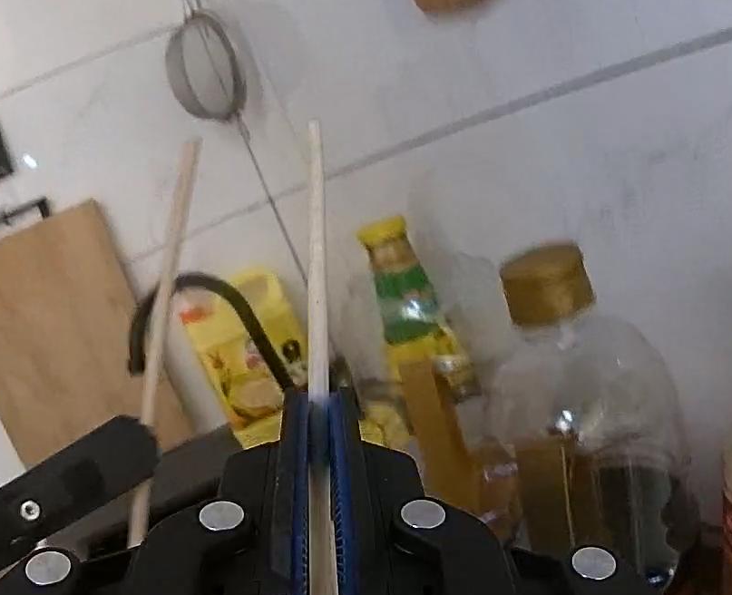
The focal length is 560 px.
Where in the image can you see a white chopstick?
(319, 255)

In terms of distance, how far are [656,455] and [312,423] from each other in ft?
0.503

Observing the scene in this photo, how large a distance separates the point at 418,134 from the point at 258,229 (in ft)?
1.480

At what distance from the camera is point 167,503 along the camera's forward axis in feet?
2.284

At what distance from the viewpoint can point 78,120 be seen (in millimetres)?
680

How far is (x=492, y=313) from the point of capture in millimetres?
414

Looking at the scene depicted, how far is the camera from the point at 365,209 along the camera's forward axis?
0.534 m

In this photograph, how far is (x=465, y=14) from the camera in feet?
0.949

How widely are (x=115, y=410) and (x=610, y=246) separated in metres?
0.663

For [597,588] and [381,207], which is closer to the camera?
[597,588]

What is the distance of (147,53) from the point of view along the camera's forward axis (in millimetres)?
712

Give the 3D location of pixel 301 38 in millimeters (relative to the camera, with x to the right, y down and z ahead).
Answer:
(-56, -240, 478)

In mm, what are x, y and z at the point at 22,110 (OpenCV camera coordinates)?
(-478, -261, 645)

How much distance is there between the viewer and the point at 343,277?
670 millimetres

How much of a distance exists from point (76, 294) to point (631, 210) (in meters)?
0.670

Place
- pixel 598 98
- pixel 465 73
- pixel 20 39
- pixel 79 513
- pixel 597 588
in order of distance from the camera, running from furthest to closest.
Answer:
1. pixel 20 39
2. pixel 465 73
3. pixel 598 98
4. pixel 79 513
5. pixel 597 588

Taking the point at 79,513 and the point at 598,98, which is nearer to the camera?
the point at 79,513

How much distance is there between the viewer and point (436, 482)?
293 millimetres
